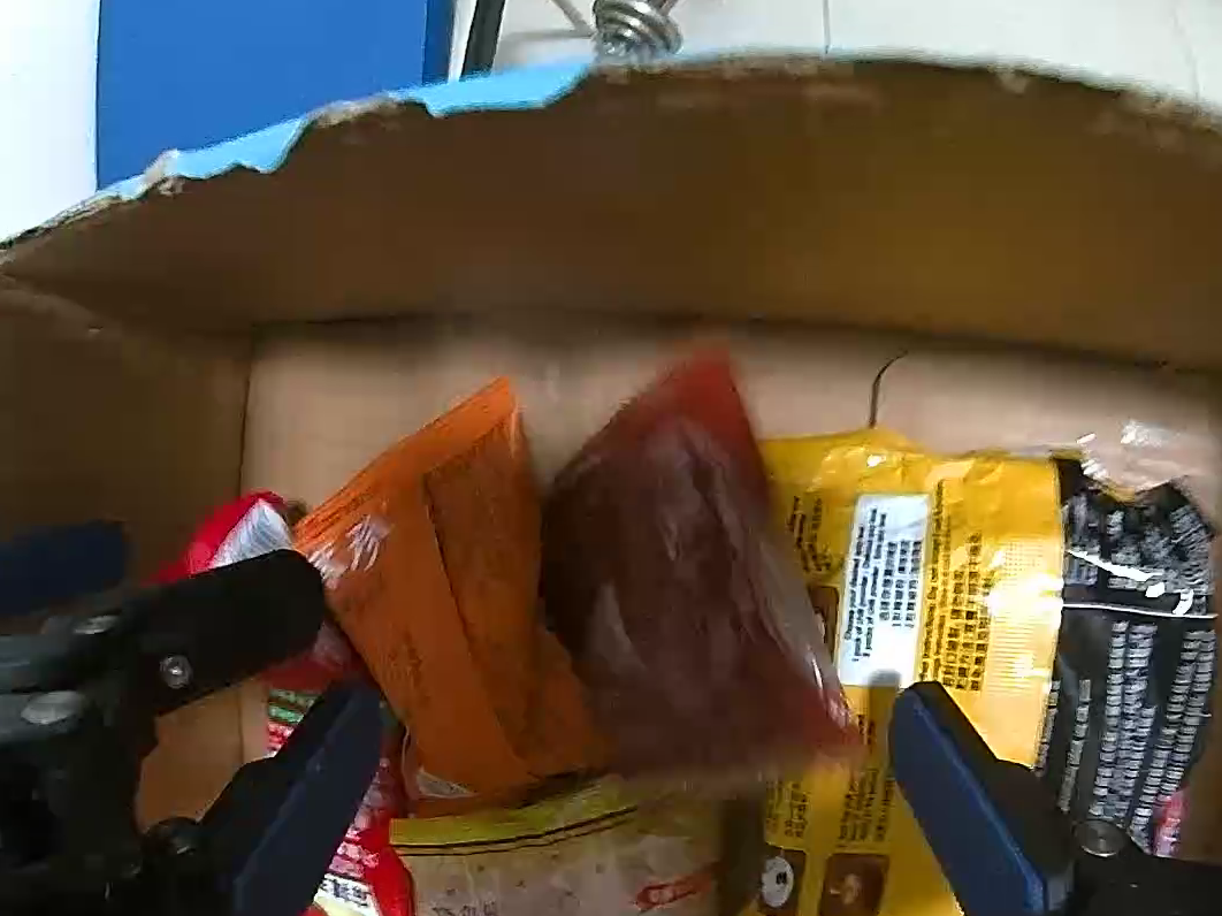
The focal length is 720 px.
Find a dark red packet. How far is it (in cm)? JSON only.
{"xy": [679, 609], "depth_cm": 14.6}
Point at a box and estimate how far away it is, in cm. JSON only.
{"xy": [1069, 261], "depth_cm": 9.6}
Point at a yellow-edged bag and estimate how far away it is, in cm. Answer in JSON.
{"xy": [928, 563], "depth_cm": 12.8}
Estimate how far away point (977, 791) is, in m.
0.080
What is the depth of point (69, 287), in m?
0.141
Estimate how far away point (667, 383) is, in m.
0.156
